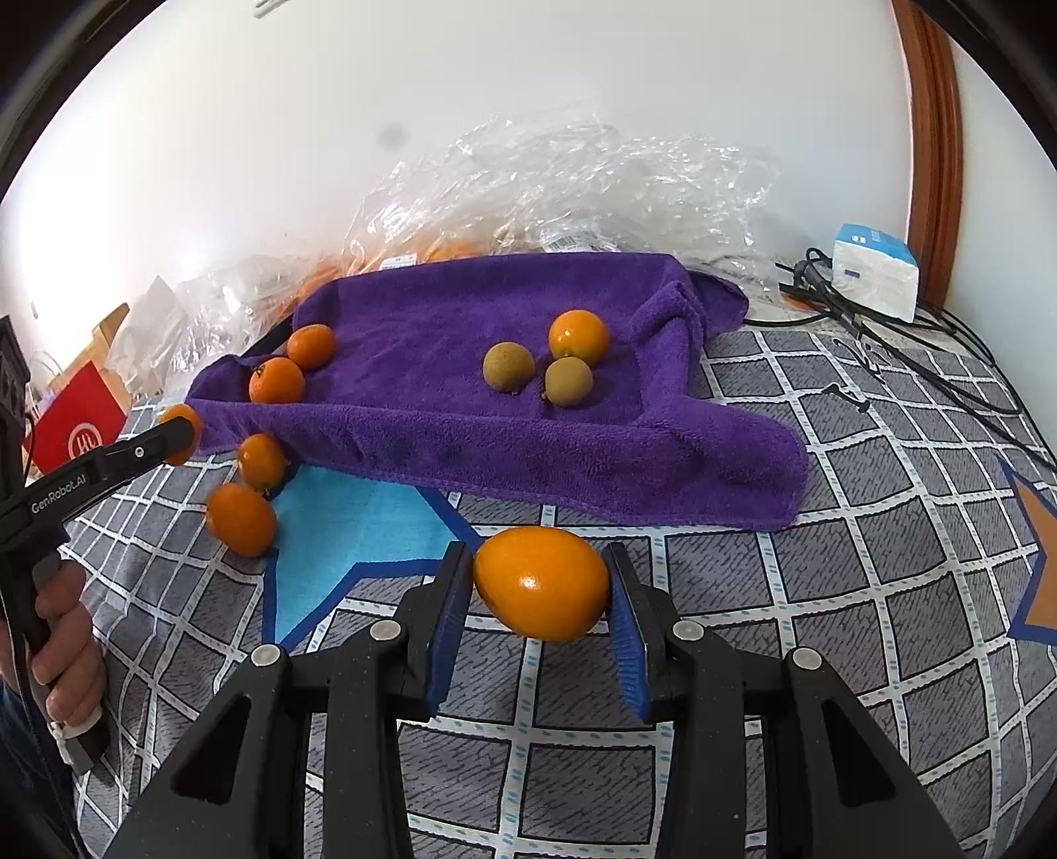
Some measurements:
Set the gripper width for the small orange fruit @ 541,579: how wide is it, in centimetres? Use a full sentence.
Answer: Measured across, the small orange fruit @ 541,579 comes to 3.5 cm.
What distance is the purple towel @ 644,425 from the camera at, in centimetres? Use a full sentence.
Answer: The purple towel @ 644,425 lies at roughly 13.9 cm from the camera.
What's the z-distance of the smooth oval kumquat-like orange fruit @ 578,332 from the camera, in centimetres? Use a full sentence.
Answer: The smooth oval kumquat-like orange fruit @ 578,332 is at a depth of 21.0 cm.
